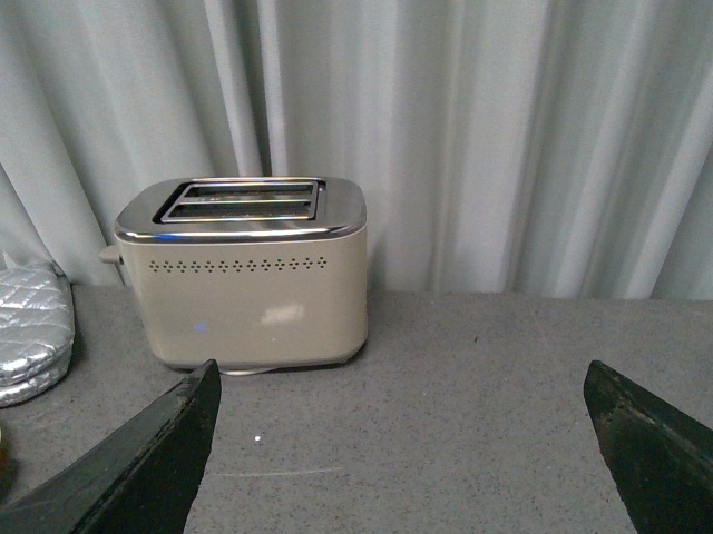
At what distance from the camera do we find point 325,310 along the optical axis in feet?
1.489

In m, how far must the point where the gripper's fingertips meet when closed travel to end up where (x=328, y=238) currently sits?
0.320

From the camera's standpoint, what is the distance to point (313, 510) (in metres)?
0.362

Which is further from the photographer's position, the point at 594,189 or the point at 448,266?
the point at 448,266

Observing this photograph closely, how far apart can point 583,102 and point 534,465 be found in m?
0.423

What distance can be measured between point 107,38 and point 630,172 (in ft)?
2.132

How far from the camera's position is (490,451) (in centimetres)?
41.0

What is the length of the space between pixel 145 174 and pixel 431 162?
37.7 cm

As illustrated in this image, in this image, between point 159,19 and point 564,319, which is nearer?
point 159,19

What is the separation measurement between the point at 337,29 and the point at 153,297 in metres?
0.376

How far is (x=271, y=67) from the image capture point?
1.715 ft

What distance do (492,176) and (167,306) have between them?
0.417 metres

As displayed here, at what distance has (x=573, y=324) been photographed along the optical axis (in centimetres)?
57.8

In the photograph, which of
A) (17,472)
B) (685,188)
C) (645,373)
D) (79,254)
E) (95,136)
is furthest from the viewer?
(79,254)

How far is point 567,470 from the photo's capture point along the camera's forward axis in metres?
0.392

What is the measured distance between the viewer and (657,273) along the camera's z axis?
24.32 inches

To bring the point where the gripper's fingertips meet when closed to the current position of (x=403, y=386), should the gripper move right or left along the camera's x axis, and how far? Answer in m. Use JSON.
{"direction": "right", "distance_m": 0.043}

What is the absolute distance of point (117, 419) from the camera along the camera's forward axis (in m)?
0.445

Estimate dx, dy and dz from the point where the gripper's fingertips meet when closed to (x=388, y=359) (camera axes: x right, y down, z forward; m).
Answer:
(0.028, 0.080, 0.418)

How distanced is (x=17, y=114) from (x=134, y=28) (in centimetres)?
18.7

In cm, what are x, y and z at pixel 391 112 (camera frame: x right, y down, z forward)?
(4.1, -19.4, 53.6)

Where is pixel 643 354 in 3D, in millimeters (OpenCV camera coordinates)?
(341, 98, 525)

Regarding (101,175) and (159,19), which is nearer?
(159,19)

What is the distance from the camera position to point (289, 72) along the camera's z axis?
53.5 centimetres

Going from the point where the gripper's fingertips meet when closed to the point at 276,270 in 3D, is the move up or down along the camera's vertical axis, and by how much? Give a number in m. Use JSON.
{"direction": "up", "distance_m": 0.024}

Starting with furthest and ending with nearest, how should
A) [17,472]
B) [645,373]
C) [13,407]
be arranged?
1. [645,373]
2. [13,407]
3. [17,472]

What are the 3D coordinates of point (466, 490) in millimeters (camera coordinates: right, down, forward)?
(93, 187, 377)
